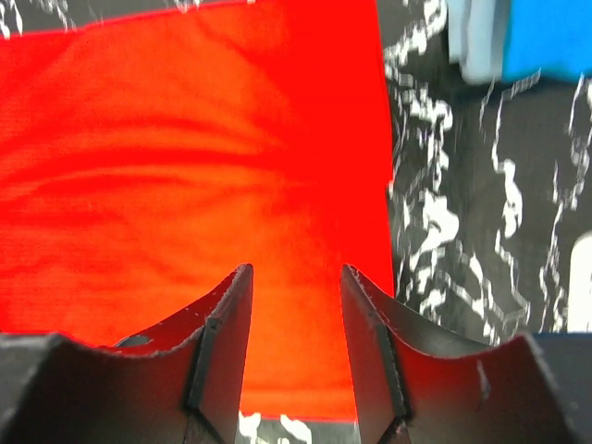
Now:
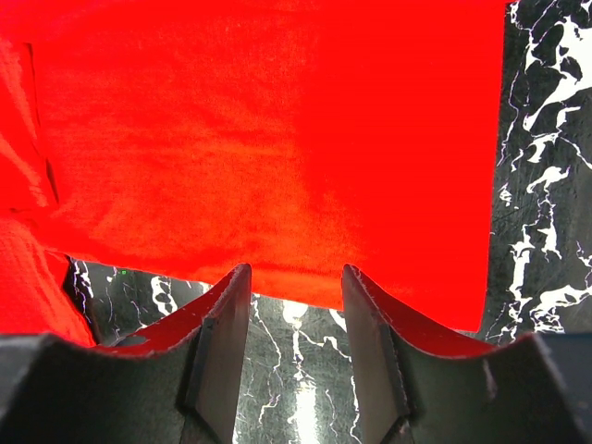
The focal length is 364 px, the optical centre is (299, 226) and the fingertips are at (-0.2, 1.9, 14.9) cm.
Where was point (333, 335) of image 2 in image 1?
[286, 440]
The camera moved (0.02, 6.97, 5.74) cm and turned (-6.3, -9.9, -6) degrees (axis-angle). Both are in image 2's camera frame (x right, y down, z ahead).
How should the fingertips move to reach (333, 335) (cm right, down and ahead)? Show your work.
In image 1: (286, 440)
Lens distortion: small
With the camera's turn undone = (286, 440) rotated by (6.3, 9.9, 6) degrees = (329, 391)
Shift in y = 391 - 335 = 56 px
Pixels from centre = 391 - 226 = 165 px
Depth = (focal length * move down - pixels from centre * move ahead) / shift = (364 * 6.97 - 165 * 5.74) / 56 = (2537.08 - 947.1) / 56 = 1589.98 / 56 = 28.4 cm
Right of the camera = (x - centre x) * depth / focal length = (333 - 299) * 28.4 / 364 = 2.7 cm
Down from the camera = (y - centre y) * depth / focal length = (335 - 226) * 28.4 / 364 = 8.5 cm
Offset = (right, down, depth) - fingertips = (2.7, 8.5, 28.4) - (-0.2, 1.9, 14.9) = (2.9, 6.6, 13.5) cm
Would closing now pinch that exact spot? no
